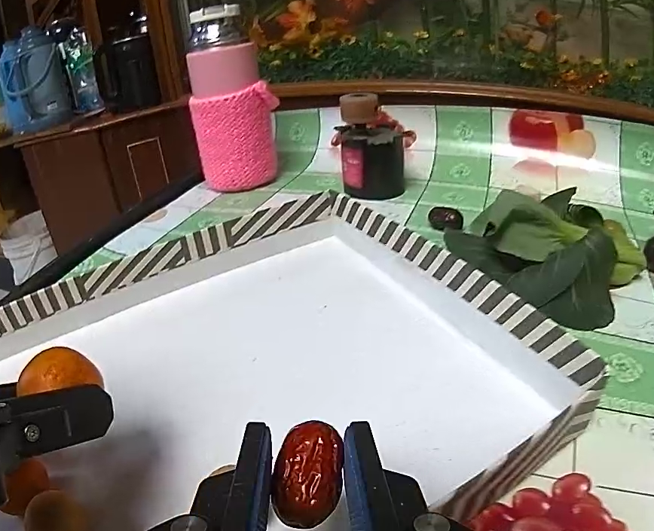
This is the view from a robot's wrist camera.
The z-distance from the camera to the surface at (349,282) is 29 centimetres.
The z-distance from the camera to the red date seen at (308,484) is 11 centimetres.
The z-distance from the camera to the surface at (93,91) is 134 centimetres.
